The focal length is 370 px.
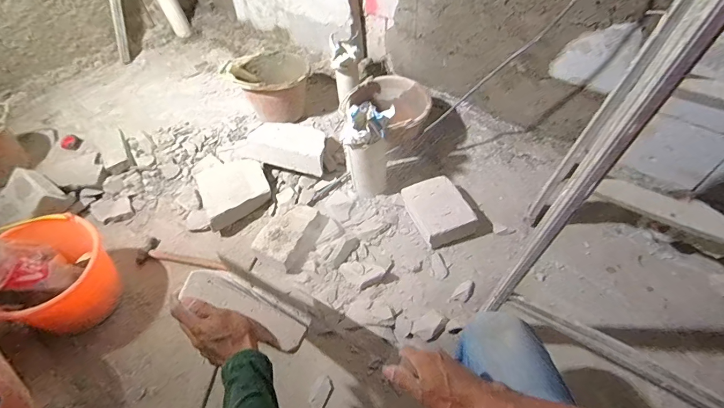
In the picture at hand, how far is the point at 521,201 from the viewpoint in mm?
1156

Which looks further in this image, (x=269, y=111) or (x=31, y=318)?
(x=269, y=111)

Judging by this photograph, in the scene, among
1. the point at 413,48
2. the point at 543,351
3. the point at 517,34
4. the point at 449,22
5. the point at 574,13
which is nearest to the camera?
the point at 543,351

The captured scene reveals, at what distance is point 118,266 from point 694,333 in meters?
1.53

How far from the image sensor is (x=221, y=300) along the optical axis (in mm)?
552

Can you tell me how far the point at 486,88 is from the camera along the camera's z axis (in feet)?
4.29

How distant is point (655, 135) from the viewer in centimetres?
106.2

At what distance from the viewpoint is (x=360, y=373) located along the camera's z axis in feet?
2.86

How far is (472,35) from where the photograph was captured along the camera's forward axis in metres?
1.22

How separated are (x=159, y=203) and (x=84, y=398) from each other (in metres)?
0.60

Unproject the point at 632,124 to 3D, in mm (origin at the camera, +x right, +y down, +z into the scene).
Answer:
(291, -85, 393)

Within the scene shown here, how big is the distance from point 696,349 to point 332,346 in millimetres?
868

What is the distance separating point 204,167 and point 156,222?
0.24 metres

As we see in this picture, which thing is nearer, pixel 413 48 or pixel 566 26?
pixel 566 26

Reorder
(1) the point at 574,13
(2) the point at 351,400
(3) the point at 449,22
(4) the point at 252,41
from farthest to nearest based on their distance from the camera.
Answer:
(4) the point at 252,41
(3) the point at 449,22
(1) the point at 574,13
(2) the point at 351,400

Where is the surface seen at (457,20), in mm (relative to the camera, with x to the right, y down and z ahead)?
(319, -610, 1216)

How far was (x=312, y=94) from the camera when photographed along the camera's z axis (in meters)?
1.58

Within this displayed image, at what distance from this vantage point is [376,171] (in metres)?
1.20

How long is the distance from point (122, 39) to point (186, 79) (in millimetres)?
427

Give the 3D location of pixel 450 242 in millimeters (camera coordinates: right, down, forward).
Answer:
(259, 114, 1074)

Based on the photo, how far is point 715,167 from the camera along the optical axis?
1.03 m

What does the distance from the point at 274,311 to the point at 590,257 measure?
35.32 inches

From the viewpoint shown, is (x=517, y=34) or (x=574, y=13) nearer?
(x=574, y=13)
